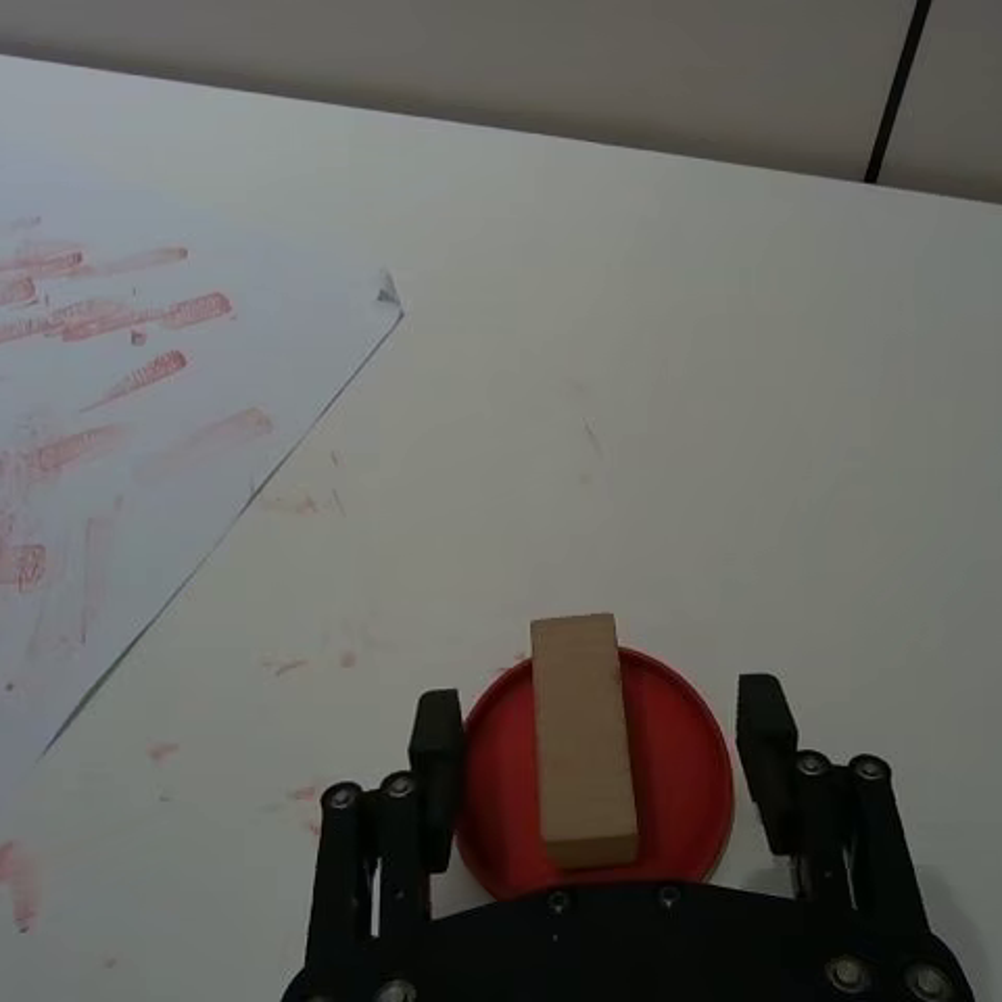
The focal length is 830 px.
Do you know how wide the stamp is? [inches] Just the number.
0.8
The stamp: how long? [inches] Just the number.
2.1
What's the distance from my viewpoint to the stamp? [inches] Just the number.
6.8
